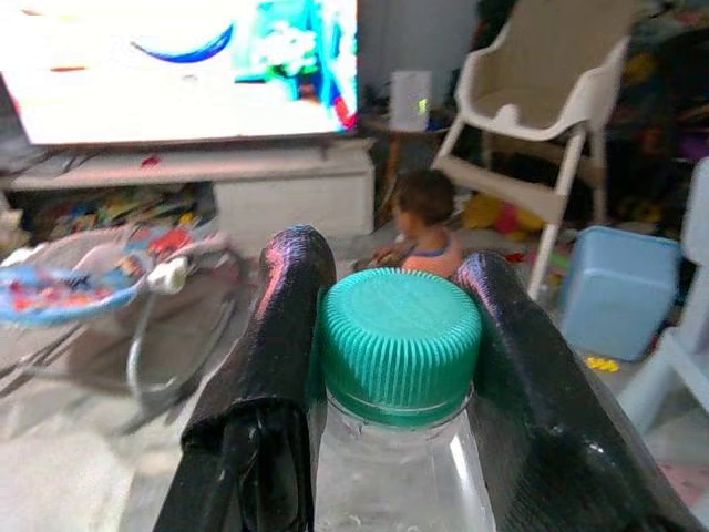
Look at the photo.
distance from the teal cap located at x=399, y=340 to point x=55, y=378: 1.30m
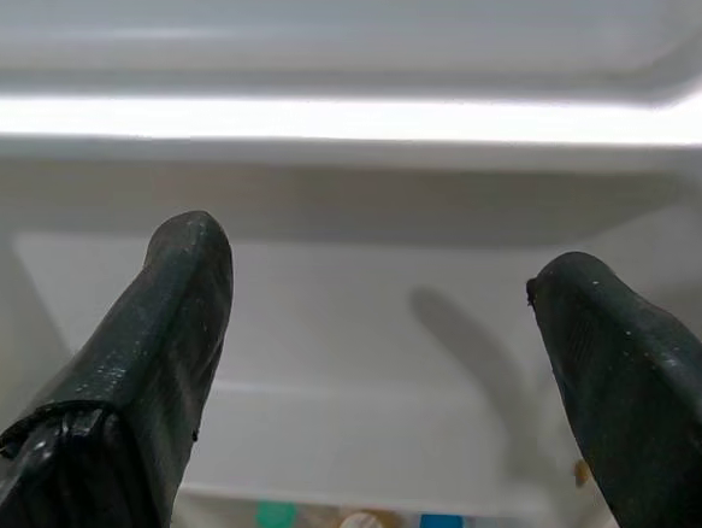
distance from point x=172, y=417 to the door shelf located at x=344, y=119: 0.08m
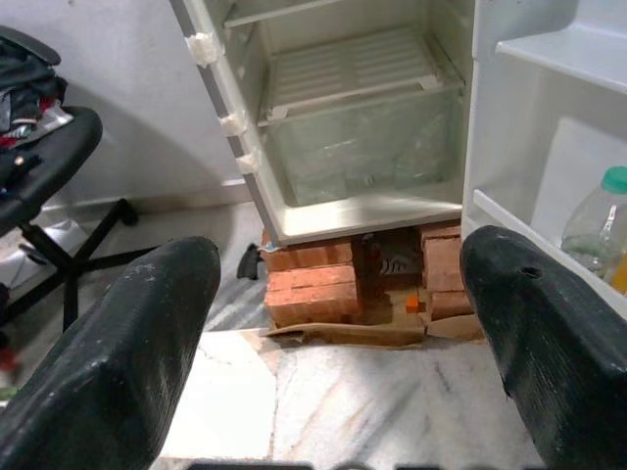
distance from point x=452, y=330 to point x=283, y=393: 0.38m
